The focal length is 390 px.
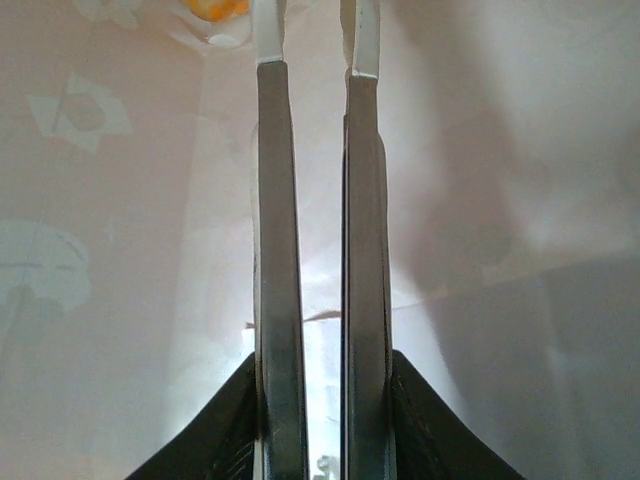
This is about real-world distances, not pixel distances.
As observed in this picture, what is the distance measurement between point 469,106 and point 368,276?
0.364ft

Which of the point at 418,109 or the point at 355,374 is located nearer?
the point at 355,374

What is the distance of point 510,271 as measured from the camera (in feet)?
0.503

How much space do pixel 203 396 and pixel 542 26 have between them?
0.938ft

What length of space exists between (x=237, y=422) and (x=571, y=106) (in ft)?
0.484

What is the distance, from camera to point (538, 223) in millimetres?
146

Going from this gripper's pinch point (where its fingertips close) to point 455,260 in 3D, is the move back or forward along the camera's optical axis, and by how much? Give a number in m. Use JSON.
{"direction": "forward", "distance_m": 0.071}

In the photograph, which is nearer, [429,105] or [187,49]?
[429,105]

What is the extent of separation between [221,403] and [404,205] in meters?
0.132

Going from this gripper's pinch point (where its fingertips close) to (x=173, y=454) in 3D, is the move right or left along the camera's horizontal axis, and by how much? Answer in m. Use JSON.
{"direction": "left", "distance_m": 0.022}

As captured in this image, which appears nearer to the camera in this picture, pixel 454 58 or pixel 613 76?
pixel 613 76

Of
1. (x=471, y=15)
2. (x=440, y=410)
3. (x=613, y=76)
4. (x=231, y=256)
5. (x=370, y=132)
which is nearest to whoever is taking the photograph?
(x=440, y=410)

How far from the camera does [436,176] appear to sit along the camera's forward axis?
0.554ft

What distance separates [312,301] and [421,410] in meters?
0.150

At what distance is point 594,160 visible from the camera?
0.441ft

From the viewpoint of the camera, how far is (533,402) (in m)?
0.151

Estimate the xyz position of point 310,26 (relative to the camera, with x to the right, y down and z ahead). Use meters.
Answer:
(-0.005, -0.110, 0.203)

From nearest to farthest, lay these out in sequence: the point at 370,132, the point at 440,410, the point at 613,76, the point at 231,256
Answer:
the point at 440,410, the point at 370,132, the point at 613,76, the point at 231,256

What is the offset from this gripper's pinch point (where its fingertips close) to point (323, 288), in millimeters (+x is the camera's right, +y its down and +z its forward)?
(0, -6, 113)

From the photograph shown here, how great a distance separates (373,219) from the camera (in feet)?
0.273

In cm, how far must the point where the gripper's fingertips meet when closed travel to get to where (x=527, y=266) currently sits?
9.7

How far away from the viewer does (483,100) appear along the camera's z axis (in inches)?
6.10

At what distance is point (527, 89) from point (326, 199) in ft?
0.333

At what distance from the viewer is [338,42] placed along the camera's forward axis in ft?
0.636

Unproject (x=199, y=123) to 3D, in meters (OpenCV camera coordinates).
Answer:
(-0.081, -0.077, 0.263)

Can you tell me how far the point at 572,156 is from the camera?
0.138m

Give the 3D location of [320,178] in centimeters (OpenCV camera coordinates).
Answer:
(0.0, -3.1, 20.6)
